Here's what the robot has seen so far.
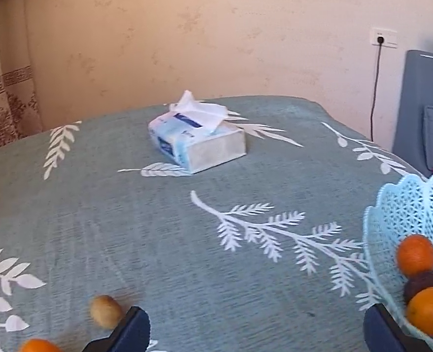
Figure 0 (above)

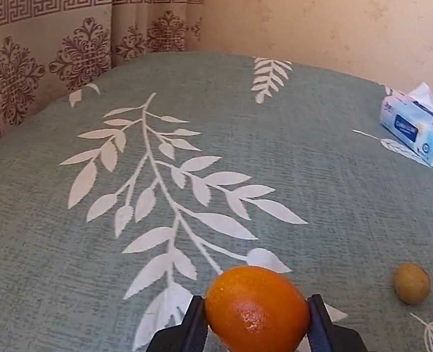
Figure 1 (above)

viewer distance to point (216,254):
18.6 cm
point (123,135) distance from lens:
29.1 cm
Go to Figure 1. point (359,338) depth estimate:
7.6 cm
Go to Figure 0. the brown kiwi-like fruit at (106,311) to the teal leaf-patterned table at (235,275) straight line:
11.1 cm
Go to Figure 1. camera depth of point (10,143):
26.5 cm
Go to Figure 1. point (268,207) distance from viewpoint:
22.5 cm
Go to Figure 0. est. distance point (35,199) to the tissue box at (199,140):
24.2 cm
